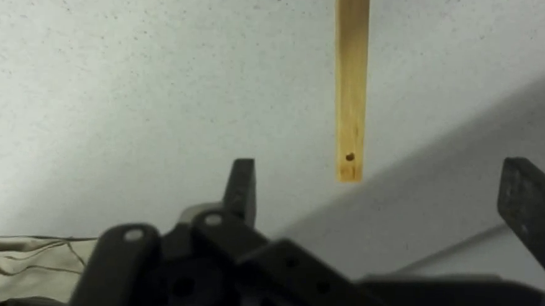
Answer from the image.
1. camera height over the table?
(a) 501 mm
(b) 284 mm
(b) 284 mm
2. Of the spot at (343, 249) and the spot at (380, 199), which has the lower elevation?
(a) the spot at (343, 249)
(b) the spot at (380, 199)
(b) the spot at (380, 199)
